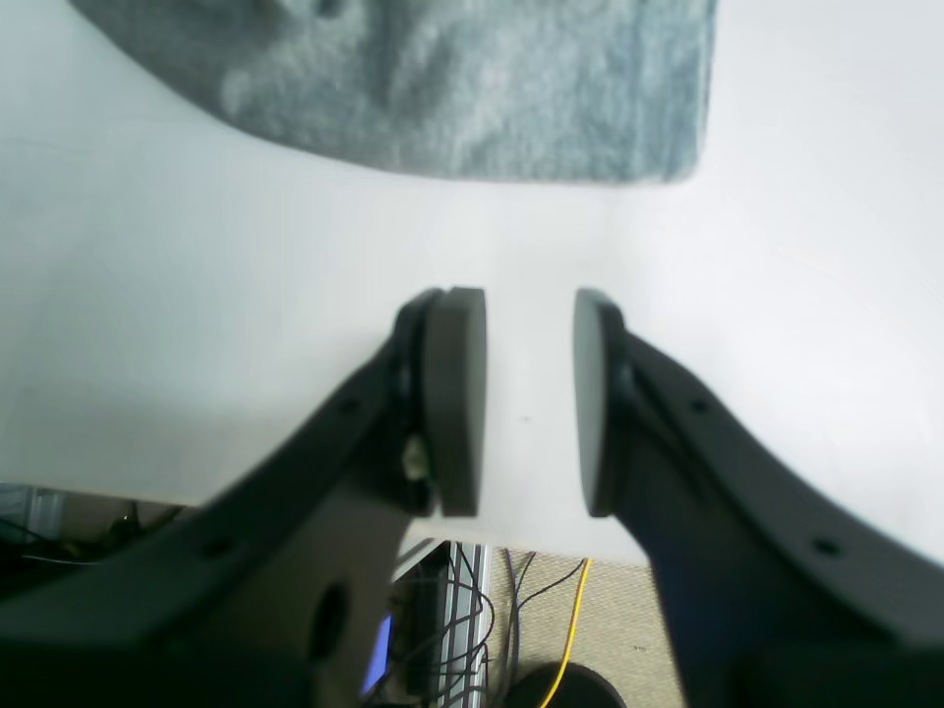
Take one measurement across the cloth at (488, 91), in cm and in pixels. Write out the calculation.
True size: about 16.7 cm
Edges: (177, 91), (707, 91)
Size in pixels = 707 - 177 = 530 px
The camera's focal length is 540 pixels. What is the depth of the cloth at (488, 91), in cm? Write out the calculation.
Distance = focal length * true size / size in pixels = 540 * 16.7 / 530 = 17.0 cm
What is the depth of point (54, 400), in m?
0.17
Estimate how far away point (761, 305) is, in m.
0.15
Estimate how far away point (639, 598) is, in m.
0.84
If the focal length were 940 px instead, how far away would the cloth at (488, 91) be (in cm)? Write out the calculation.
Distance = focal length * true size / size in pixels = 940 * 16.7 / 530 = 29.6 cm
